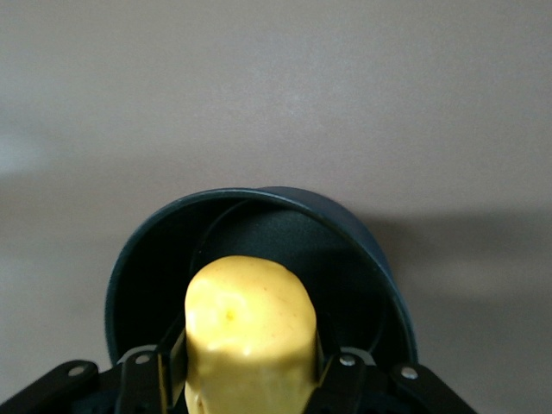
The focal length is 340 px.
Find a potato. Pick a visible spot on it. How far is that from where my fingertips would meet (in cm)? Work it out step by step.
Where the fingertips would meet: at (256, 329), depth ≈ 16.4 cm
Potato: at (250, 332), depth ≈ 12.6 cm
Ahead = object depth - fingertip depth = 12.6 - 16.4 = -3.8 cm
Right of the fingertips ≈ 0.0 cm
Down from the fingertips ≈ -1.3 cm
Distance = sqrt(ahead^2 + right^2 + down^2) = sqrt((-3.8)^2 + 0.0^2 + (-1.3)^2) = 4.0 cm
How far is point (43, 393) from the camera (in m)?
0.097
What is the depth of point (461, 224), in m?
0.217
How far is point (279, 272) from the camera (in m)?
0.143
